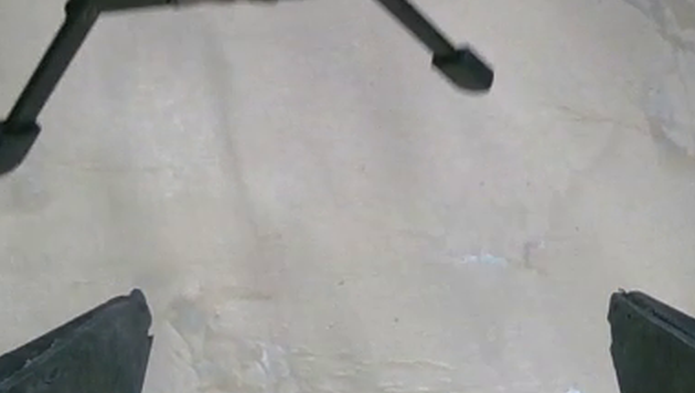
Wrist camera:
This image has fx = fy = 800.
1. Range to the surface at x=288, y=287?
Roughly 342 mm.
2. Range to the surface at x=63, y=143?
Roughly 356 mm.
3. Range to the surface at x=282, y=178?
Roughly 362 mm.
4. Range to the surface at x=158, y=253?
Roughly 341 mm.
5. Range to the surface at x=438, y=134?
Roughly 381 mm.
6. Range to the surface at x=635, y=247?
Roughly 369 mm.
